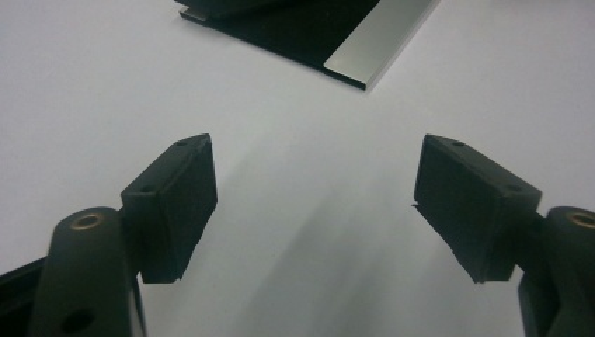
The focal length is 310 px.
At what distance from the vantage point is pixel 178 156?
0.292ft

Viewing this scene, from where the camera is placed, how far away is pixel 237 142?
6.50 inches

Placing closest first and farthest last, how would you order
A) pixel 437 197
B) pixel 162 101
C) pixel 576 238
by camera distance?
pixel 576 238
pixel 437 197
pixel 162 101

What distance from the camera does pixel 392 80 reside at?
0.175m

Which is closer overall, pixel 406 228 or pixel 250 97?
pixel 406 228

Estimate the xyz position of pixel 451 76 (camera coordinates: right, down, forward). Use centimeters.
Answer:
(8.7, -5.2, 17.1)

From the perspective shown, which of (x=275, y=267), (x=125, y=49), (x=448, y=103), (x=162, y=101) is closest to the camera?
(x=275, y=267)

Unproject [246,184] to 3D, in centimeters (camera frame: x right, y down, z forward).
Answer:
(-2.5, 0.8, 15.1)

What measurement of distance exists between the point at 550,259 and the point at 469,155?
0.034 metres

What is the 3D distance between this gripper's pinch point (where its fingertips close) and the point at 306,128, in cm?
5.9

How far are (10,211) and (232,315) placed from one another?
0.137m

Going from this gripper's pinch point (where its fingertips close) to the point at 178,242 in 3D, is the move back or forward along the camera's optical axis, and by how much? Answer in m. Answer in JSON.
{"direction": "back", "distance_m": 0.029}

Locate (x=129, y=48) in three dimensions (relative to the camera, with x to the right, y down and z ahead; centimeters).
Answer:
(-12.4, -8.9, 22.3)

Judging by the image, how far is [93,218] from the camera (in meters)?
0.071

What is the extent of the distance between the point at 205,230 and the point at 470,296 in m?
0.113

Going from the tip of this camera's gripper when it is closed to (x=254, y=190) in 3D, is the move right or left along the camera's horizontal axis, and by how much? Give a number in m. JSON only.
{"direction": "left", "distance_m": 0.026}

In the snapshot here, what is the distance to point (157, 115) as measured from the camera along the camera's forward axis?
0.183 meters

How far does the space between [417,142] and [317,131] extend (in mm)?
51

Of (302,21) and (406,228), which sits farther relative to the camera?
(302,21)

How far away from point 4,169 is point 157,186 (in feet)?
0.563

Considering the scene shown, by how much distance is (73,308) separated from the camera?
0.050m

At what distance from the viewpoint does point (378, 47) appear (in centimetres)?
19.0

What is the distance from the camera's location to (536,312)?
2.45 inches

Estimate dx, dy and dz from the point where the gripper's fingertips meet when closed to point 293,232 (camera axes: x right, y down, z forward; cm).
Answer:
(-0.6, 3.3, 2.8)

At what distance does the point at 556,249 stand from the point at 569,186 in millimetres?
95

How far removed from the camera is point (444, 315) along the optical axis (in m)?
0.112

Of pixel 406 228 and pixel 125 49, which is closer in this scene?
pixel 406 228
